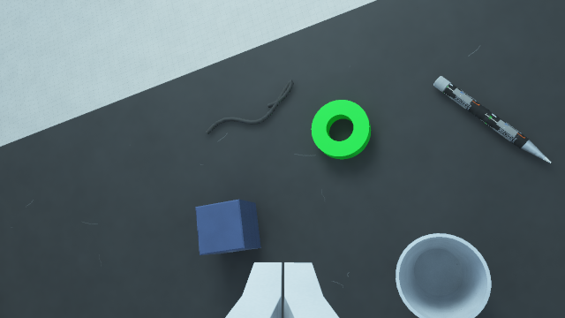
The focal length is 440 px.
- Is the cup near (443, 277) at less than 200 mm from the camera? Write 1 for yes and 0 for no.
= 0
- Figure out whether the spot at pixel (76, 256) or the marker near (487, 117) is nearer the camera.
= marker near (487, 117)
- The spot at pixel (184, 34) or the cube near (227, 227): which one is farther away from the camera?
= spot at pixel (184, 34)
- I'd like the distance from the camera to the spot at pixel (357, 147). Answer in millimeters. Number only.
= 501
